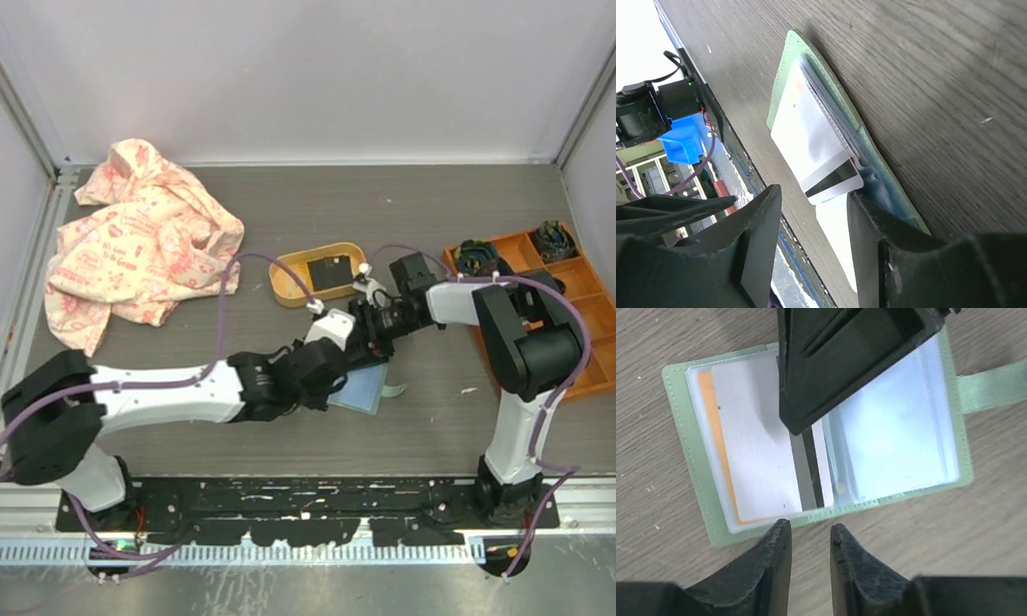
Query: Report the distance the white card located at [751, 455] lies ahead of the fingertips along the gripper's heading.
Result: Approximately 5.9 centimetres.
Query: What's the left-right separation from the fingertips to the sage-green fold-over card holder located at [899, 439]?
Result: Maybe 5.2 centimetres to the right.
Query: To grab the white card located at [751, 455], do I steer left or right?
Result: Left, as far as I can tell.
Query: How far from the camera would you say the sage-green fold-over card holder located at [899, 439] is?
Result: Maybe 20.0 centimetres.
